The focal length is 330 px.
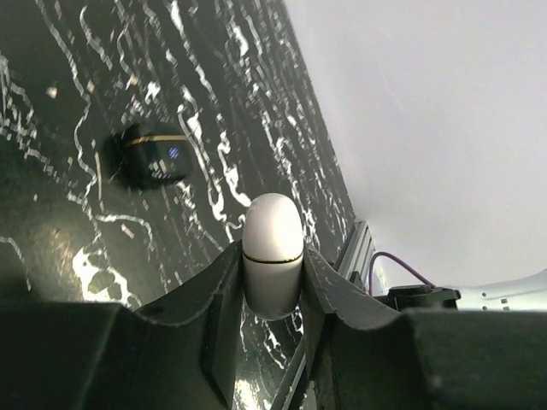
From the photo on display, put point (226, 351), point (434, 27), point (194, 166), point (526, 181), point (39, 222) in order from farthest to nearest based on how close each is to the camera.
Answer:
point (526, 181) → point (434, 27) → point (194, 166) → point (39, 222) → point (226, 351)

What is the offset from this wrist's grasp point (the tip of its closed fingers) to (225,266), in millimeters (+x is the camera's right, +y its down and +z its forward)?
(-14, 0, -39)

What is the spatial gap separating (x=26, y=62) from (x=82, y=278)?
120 millimetres

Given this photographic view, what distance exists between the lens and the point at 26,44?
0.587 ft

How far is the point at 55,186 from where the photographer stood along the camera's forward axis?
6.90 inches

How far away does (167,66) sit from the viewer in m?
0.280

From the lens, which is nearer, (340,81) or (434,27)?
(434,27)

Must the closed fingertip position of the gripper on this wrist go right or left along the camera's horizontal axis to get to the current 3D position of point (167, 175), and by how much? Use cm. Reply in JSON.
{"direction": "left", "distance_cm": 7.1}

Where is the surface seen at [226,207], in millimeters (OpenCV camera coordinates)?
(-45, 0, 308)

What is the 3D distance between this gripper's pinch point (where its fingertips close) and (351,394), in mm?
94

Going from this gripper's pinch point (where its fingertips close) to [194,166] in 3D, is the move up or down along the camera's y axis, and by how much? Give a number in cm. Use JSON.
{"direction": "up", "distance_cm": 5.4}

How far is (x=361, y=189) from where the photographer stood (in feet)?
2.507

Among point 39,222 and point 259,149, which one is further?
point 259,149

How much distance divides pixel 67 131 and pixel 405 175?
668 millimetres

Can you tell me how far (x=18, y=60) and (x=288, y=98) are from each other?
1.280 feet

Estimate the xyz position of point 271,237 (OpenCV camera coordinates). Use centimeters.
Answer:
(-0.1, 1.0, 11.5)

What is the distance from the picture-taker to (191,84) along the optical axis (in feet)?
0.996

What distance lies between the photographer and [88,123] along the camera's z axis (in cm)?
20.1

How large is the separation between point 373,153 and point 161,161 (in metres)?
0.591

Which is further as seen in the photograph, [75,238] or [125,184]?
[125,184]

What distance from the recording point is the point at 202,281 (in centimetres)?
9.7

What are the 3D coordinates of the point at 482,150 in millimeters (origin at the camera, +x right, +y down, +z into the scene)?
(412, -114, 655)

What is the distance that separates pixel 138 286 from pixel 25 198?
3.14 inches

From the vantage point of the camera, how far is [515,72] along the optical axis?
59.2 cm

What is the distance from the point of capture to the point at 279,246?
114 mm

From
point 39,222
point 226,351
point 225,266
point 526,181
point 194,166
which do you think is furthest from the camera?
point 526,181

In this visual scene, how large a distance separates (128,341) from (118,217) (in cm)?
18.6
